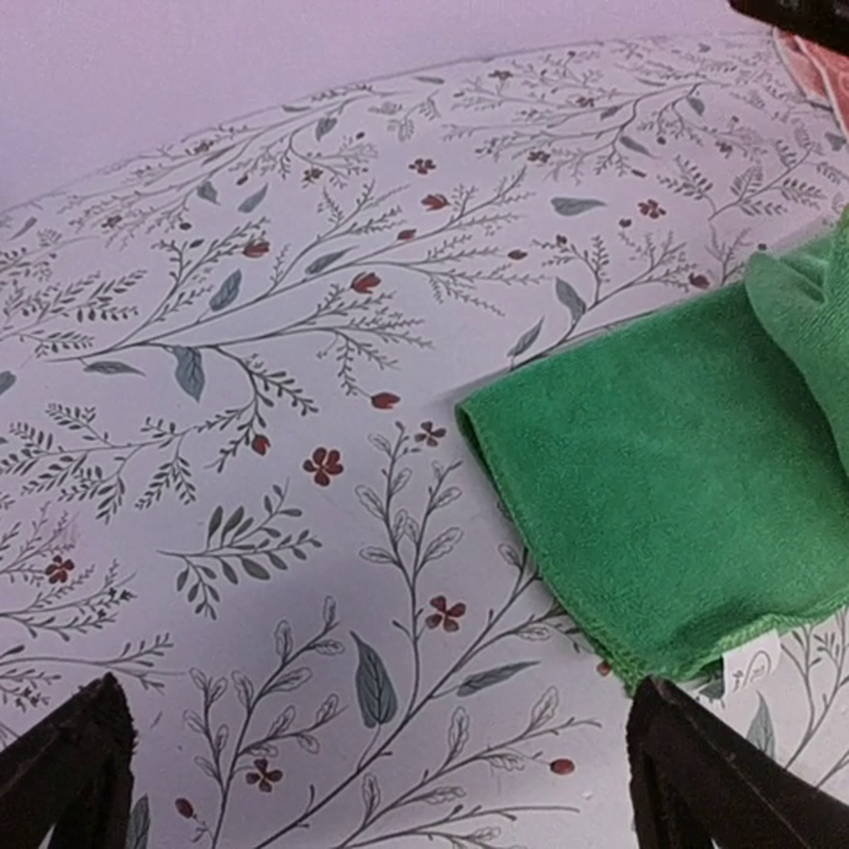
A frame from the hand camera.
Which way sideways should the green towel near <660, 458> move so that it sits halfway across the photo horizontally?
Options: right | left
left
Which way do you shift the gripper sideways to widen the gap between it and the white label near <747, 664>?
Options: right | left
left
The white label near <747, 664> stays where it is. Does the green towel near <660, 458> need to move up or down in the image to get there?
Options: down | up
down
